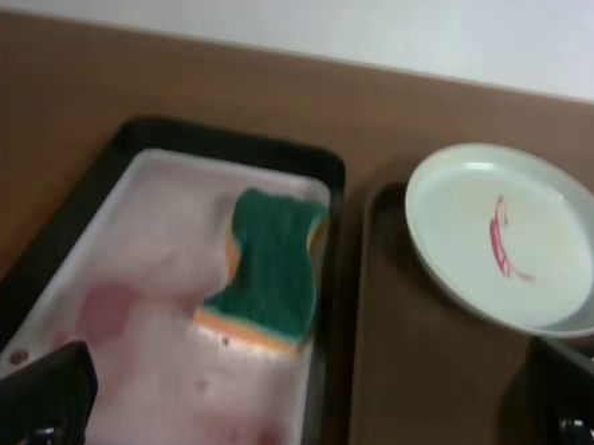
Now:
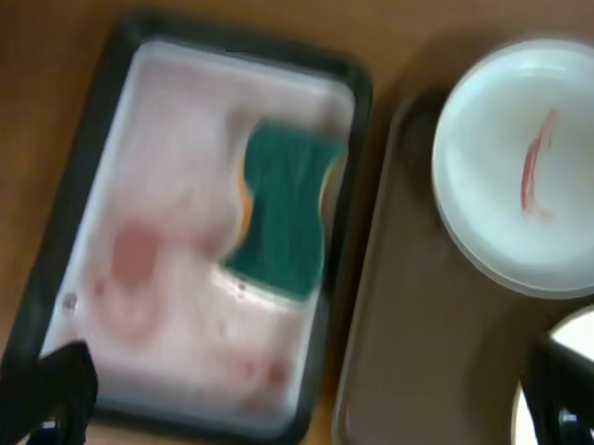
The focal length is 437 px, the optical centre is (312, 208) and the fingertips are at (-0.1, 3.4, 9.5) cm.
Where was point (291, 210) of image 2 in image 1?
[280, 254]
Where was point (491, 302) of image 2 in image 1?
[501, 356]
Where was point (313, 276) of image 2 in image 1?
[305, 315]
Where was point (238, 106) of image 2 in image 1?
[225, 193]
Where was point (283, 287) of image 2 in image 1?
[274, 326]
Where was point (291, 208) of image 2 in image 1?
[279, 253]
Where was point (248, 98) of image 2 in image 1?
[235, 187]
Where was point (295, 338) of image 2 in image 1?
[289, 395]
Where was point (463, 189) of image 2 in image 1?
[441, 254]
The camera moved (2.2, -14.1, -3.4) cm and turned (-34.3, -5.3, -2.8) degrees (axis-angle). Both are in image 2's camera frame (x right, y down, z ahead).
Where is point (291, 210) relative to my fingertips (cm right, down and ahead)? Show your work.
Same point in image 1: (280, 254)
Lens distortion: small
Corrected for the turn = (280, 254) rotated by (34.3, 5.3, 2.8) degrees = (325, -28)
Shift in y = -28 − 210 = -238 px
Pixels from centre = -28 − 208 = -236 px
Depth = (focal length × move down − pixels from centre × move ahead) / shift = (437 × (-14.1) − (-236) × (-3.4)) / (-238) = (-6161.7 − 802.4) / (-238) = -6964.1 / (-238) = 29.3 cm
Right of the camera = (x − centre x) × depth / focal length = (291 − 312) × 29.3 / 437 = -1.4 cm
Down from the camera = (y − centre y) × depth / focal length = (210 − 208) × 29.3 / 437 = 0.1 cm
From the fingertips = (right, down, depth) − fingertips = (-1.4, 0.1, 29.3) − (-0.1, 3.4, 9.5) = (-1.3, -3.3, 19.8) cm
Is that point where the fingertips would close? no
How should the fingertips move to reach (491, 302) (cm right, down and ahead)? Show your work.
Same point in image 1: (501, 356)
Lens distortion: small
Corrected for the turn = (501, 356) rotated by (34.3, 5.3, 2.8) degrees = (546, 97)
Shift in y = 97 − 302 = -205 px
Pixels from centre = 97 − 208 = -111 px
Depth = (focal length × move down − pixels from centre × move ahead) / shift = (437 × (-14.1) − (-111) × (-3.4)) / (-205) = (-6161.7 − 377.4) / (-205) = -6539.1 / (-205) = 31.9 cm
Right of the camera = (x − centre x) × depth / focal length = (491 − 312) × 31.9 / 437 = 13.1 cm
Down from the camera = (y − centre y) × depth / focal length = (302 − 208) × 31.9 / 437 = 6.9 cm
From the fingertips = (right, down, depth) − fingertips = (13.1, 6.9, 31.9) − (-0.1, 3.4, 9.5) = (13.2, 3.5, 22.4) cm
Is that point where the fingertips would close? no
